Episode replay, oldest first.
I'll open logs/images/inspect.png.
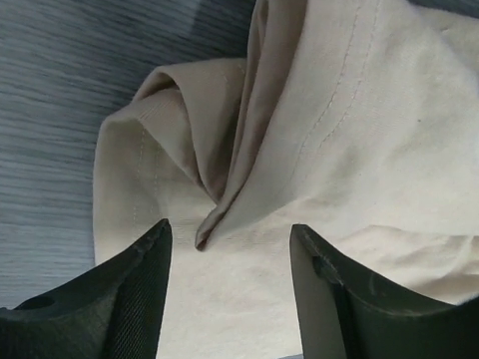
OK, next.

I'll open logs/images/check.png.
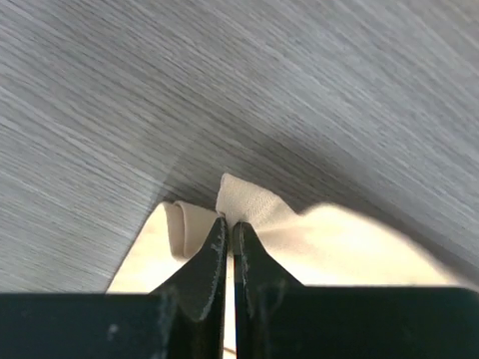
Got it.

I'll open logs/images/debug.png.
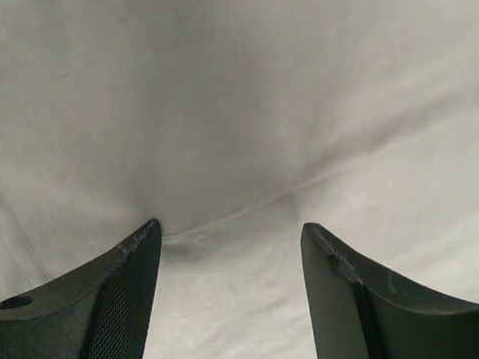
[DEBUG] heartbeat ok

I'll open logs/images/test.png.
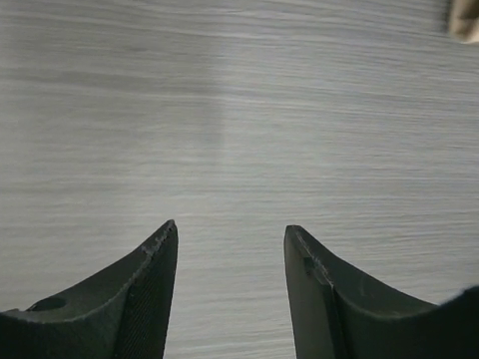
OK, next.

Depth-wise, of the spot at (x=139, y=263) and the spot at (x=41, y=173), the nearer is the spot at (x=139, y=263).
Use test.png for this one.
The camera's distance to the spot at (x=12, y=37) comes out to 20.0 cm.
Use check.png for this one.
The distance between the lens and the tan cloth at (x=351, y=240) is 23.6 cm.
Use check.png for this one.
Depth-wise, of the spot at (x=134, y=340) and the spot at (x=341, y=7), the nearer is the spot at (x=134, y=340).
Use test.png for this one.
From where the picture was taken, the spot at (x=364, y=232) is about 30.0 cm away.
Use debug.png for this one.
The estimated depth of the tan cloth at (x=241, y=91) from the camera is 12.6 cm.
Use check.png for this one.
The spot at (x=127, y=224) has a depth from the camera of 21.5 cm.
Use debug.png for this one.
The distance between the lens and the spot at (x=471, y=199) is 16.5 cm.
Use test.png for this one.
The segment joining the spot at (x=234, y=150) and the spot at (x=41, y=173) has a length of 11.6 cm.
